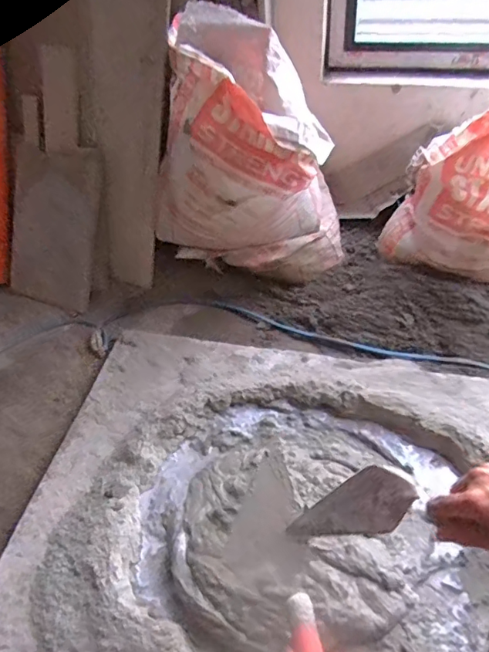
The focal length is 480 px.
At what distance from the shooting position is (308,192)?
38.14 inches

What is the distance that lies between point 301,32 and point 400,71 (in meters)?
0.227

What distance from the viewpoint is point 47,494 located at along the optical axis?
79.3 cm

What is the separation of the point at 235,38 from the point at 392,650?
0.999 meters

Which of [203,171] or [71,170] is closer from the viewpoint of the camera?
[203,171]

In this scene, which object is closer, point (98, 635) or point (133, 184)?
point (98, 635)

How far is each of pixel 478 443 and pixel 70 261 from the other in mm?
881

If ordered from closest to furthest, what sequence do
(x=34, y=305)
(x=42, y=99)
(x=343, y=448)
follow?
1. (x=343, y=448)
2. (x=42, y=99)
3. (x=34, y=305)

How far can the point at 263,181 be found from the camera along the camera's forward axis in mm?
872

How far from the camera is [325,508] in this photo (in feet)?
1.798

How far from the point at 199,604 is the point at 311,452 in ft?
0.912

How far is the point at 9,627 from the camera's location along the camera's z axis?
2.196 ft

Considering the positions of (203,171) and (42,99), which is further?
(42,99)

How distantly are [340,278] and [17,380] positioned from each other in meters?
0.701

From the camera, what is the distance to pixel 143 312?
3.478ft

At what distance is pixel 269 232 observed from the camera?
96.0 centimetres

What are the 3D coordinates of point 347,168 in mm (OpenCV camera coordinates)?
(236, -359, 1112)

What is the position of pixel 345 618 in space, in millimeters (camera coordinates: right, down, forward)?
(128, 372, 602)

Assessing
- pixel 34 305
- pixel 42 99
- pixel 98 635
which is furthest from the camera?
pixel 34 305

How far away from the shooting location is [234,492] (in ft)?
2.373

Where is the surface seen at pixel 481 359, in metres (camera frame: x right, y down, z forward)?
(0.444, 0.064, 0.895)

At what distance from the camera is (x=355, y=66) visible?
104.9cm

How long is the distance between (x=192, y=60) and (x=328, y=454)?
26.57 inches
